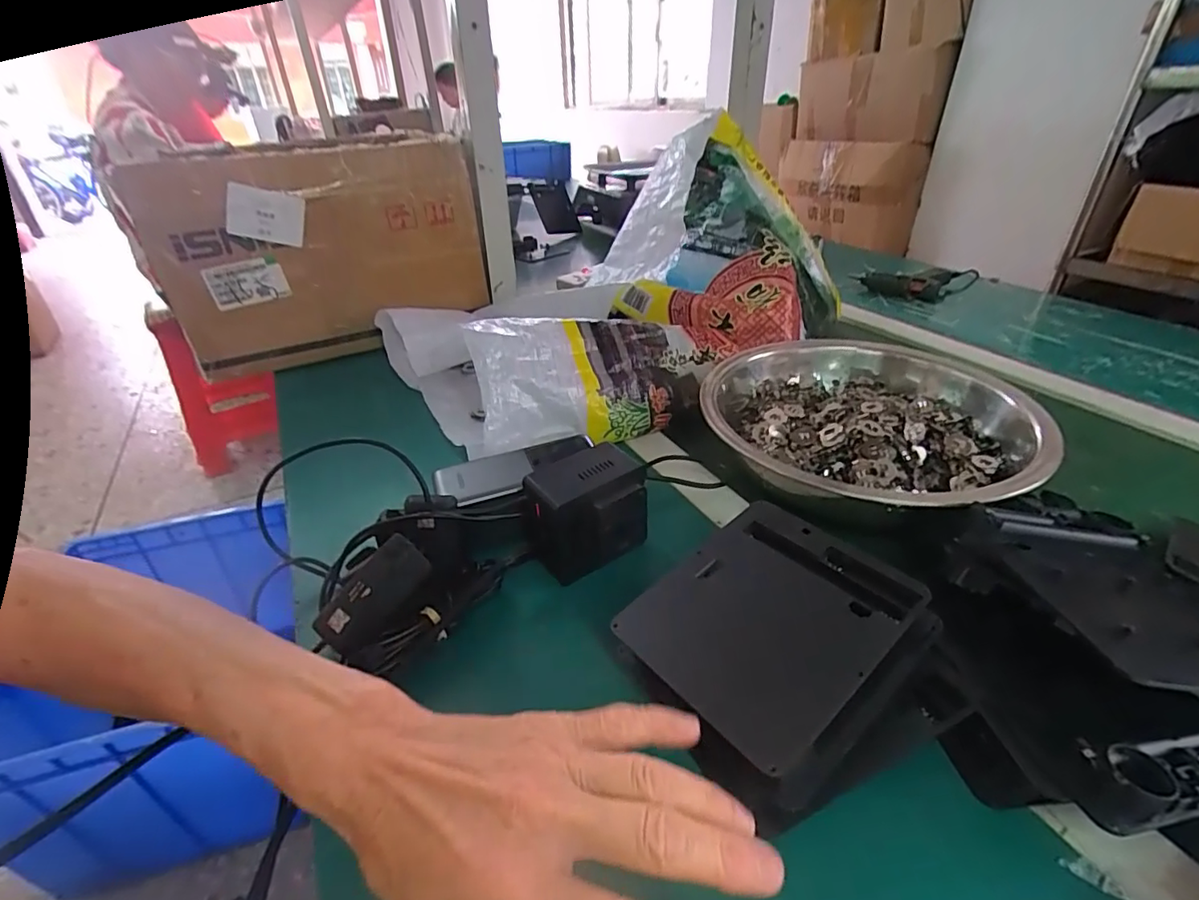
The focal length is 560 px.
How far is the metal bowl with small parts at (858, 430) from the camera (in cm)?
47.6
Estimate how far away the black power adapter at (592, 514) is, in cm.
38.7
